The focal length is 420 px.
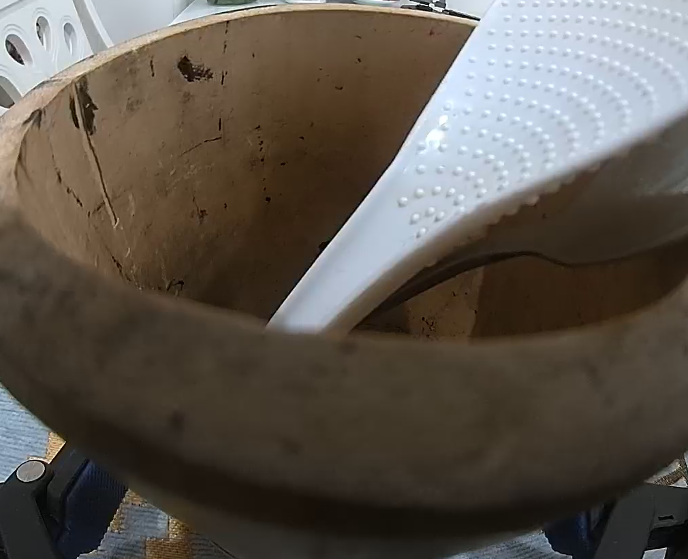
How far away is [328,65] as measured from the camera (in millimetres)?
78

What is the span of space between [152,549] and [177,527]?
0.037 feet

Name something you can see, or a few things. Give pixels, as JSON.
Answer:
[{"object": "white dotted plastic rice paddle", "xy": [633, 36]}, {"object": "brown cylindrical bamboo holder", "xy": [258, 424]}]

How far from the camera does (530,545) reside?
0.109 metres

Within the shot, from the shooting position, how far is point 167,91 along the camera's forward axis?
0.204ft

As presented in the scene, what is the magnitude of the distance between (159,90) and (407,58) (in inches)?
1.99

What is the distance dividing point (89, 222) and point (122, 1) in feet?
2.289

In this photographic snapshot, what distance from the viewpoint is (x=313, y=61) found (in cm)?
7.6

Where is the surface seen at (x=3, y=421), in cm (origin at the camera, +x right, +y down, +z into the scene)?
(-12.1, 5.3, 10.6)

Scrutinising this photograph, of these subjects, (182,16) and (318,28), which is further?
(182,16)

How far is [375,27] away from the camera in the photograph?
0.074 m

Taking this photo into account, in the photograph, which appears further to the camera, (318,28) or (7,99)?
(7,99)

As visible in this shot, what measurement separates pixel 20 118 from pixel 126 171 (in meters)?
0.025

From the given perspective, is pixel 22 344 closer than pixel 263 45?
Yes

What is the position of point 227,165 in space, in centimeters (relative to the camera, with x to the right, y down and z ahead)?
(-2.4, -2.4, 8.1)

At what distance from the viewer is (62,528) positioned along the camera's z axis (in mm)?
54

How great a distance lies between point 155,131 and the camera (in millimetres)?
64

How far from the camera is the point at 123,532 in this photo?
3.83 inches
